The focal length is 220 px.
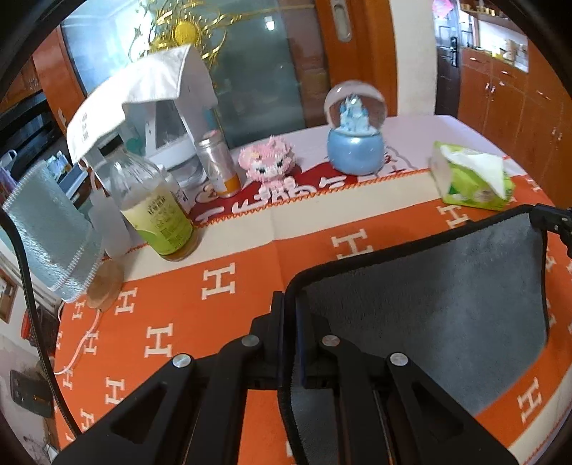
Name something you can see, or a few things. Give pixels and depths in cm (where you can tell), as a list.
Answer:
- glass bottle [157, 204]
- grey towel [429, 303]: 19.0 cm
- orange tablecloth [178, 322]: 24.3 cm
- small silver can [216, 165]: 33.4 cm

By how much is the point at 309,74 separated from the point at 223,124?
26.6 cm

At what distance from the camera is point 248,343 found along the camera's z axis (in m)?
0.08

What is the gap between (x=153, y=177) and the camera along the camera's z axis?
226mm

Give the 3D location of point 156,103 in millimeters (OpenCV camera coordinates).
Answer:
(-220, -239, 273)

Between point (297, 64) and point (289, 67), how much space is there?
0.075 ft

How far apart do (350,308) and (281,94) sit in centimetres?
53.9

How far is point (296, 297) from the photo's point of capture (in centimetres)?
11.3

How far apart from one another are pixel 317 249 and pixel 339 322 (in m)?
0.10

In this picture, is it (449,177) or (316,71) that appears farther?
(316,71)

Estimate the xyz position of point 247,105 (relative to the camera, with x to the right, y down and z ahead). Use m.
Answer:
(-0.098, -0.360, 0.492)

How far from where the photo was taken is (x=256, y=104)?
497 mm

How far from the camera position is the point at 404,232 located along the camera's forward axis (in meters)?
0.26

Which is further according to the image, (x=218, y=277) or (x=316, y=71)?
(x=316, y=71)

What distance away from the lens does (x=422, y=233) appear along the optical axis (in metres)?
0.25

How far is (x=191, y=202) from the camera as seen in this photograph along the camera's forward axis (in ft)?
1.31

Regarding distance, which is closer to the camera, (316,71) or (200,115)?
(200,115)

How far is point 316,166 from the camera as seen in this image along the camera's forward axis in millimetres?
387
